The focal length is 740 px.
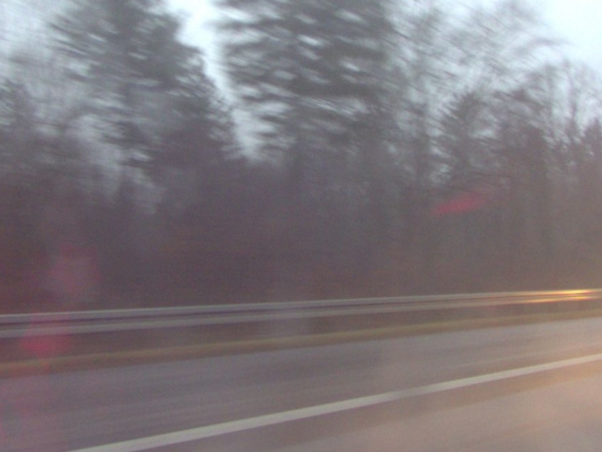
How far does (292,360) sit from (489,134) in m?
34.4

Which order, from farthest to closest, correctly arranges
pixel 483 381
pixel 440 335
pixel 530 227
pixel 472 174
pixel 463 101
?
pixel 530 227
pixel 472 174
pixel 463 101
pixel 440 335
pixel 483 381

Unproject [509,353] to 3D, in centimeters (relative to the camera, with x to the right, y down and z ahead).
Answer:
(333, 200, 1245)

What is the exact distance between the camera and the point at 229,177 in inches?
960

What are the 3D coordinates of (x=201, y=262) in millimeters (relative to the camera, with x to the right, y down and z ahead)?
(-3067, 1085, 22327)

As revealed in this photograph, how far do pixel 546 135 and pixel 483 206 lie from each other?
884 centimetres

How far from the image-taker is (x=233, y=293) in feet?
77.6

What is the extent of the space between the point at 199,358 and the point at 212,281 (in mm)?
12323

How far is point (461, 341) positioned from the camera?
45.4 feet

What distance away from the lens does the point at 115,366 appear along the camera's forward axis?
1010 cm

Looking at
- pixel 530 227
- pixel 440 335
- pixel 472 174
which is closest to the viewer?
pixel 440 335

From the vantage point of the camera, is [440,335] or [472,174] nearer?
[440,335]

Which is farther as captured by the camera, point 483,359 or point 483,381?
point 483,359

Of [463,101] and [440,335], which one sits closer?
[440,335]

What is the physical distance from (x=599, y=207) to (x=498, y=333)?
31.5 m

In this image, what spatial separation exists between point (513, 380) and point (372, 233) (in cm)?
5328

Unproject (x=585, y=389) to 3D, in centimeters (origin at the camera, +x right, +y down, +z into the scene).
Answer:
(324, 183, 898)

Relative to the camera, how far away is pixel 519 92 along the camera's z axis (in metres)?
44.7

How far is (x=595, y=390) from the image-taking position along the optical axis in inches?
349

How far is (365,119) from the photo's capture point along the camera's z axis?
40976mm

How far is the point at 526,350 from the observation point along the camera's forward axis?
1293 cm

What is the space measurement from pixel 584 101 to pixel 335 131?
5010 centimetres

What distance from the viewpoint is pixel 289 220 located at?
72.0ft
